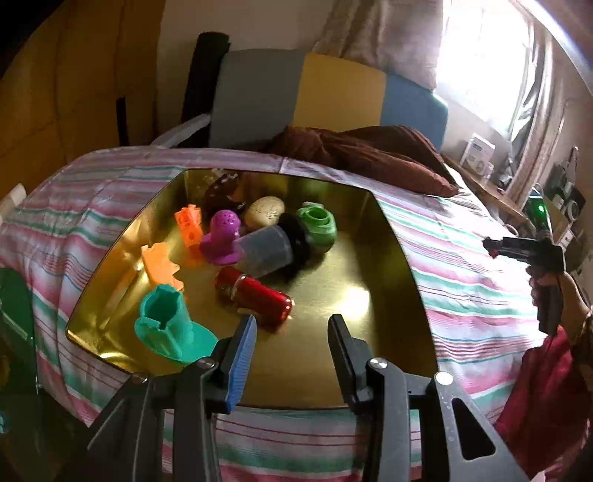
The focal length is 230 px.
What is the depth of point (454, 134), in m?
1.031
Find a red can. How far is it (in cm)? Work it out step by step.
Pixel: (255, 294)
Endpoints: (215, 281), (287, 318)
Apparent span = √((287 − 215)² + (318 − 281)²) = 81 px
Real span ≈ 7.3 cm
Distance = focal length × real span / apparent span = 230 × 7.3 / 81 = 20.7 cm
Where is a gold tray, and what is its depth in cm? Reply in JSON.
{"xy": [404, 340], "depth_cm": 17.7}
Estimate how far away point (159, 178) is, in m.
0.362
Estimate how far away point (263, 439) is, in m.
0.124
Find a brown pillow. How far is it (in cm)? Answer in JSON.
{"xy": [370, 155], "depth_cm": 47.0}
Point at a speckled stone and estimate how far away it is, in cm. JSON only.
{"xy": [265, 211], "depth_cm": 26.5}
